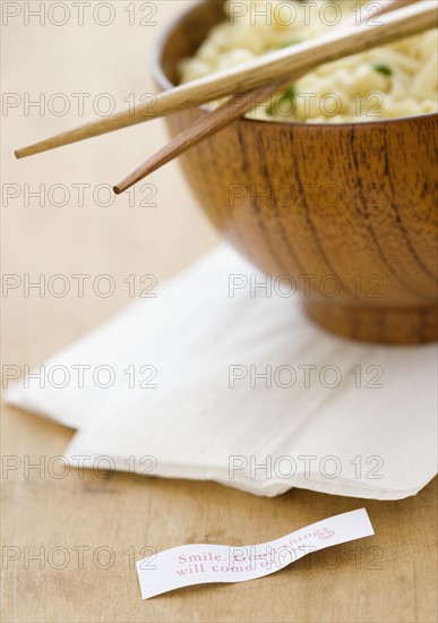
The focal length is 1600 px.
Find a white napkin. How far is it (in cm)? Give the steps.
Pixel: (241, 412)
Endpoints: (17, 382), (435, 423)
Size in the image = sqrt((435 - 17)^2 + (423 - 382)^2) = 420 px
Actual size ≈ 12.4 cm
Depth = focal length * actual size / size in the image = 1600 * 12.4 / 420 = 47.2 cm
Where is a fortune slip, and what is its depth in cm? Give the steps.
Pixel: (245, 556)
Endpoints: (138, 579), (371, 527)
Size in the image = sqrt((371 - 138)^2 + (579 - 527)^2) = 239 px
Actual size ≈ 6.3 cm
Depth = focal length * actual size / size in the image = 1600 * 6.3 / 239 = 42.2 cm
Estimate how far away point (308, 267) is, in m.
0.459
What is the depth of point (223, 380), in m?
0.485
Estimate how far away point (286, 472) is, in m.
0.438
